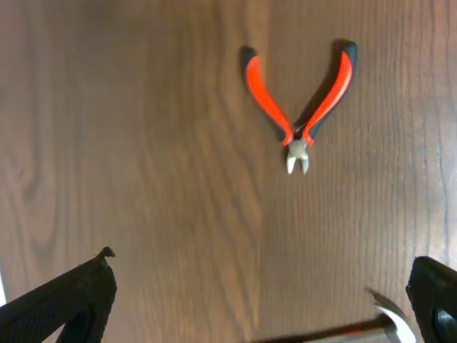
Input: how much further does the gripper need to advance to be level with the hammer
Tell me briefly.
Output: Approximately 12.6 centimeters.
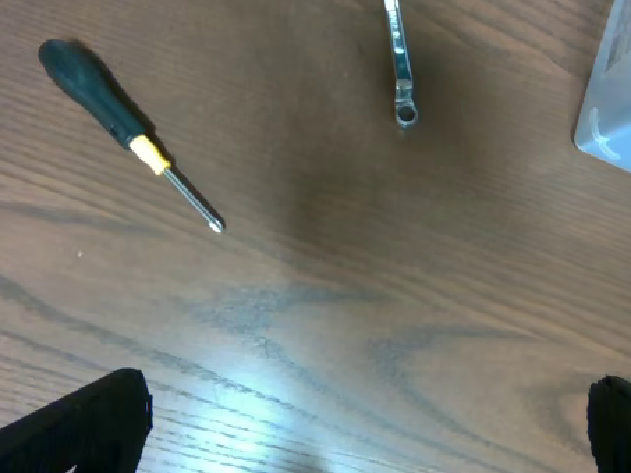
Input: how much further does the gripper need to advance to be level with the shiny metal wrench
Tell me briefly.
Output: Approximately 23.3 centimeters.
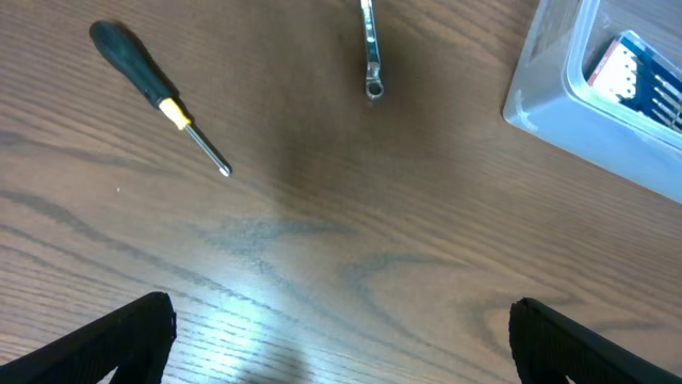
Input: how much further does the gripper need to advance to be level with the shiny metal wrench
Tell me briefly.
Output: Approximately 23.2 centimeters.
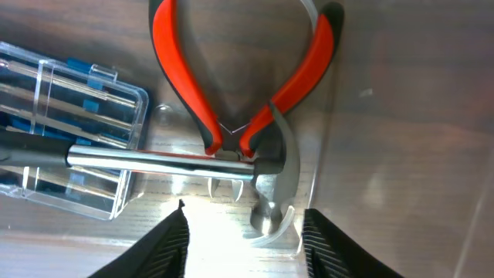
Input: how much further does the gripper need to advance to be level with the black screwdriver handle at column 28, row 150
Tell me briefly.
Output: Approximately 2.6 centimeters.
